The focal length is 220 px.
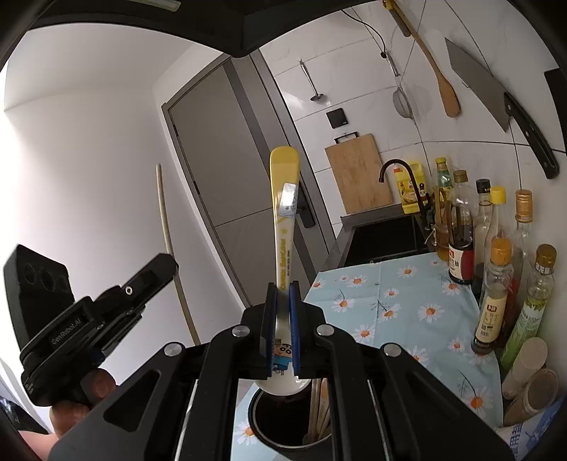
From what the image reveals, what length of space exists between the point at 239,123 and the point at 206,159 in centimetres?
36.5

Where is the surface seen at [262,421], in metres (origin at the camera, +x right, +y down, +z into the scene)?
(-0.019, 0.188, 0.160)

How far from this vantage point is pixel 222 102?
3.842ft

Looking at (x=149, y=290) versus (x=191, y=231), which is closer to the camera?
(x=149, y=290)

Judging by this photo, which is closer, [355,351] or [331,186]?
[355,351]

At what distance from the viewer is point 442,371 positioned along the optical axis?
0.748 feet

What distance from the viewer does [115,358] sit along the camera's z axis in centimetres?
83.7

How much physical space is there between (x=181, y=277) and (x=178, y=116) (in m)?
1.202

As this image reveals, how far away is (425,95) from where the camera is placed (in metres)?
0.478

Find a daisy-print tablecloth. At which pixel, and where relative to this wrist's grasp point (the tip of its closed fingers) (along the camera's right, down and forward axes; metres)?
(408,305), offset (0.290, 0.124, 0.290)

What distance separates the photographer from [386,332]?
38.0 cm

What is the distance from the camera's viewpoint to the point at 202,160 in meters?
1.412

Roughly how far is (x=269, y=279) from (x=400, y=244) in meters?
0.958

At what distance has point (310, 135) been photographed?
104.5 centimetres

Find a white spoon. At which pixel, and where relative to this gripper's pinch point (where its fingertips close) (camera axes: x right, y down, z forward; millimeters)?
(284,248), offset (1, -29, -14)

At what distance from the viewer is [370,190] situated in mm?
1009

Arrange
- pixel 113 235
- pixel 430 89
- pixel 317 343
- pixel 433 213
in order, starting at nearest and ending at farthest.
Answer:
pixel 317 343, pixel 430 89, pixel 433 213, pixel 113 235

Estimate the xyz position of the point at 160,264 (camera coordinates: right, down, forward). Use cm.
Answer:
(-8.4, 2.0, 13.4)

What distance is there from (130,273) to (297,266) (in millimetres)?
1087
